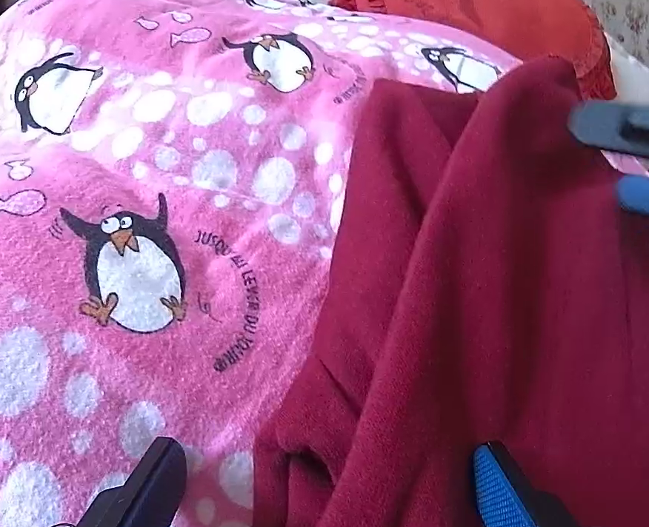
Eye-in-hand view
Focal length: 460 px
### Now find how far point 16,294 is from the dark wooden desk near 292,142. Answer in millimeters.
Not in this picture.

### Can you see the pink penguin blanket?
Yes.

### I want to know how far point 428,164 is from the camera. Answer in millimeters.
155

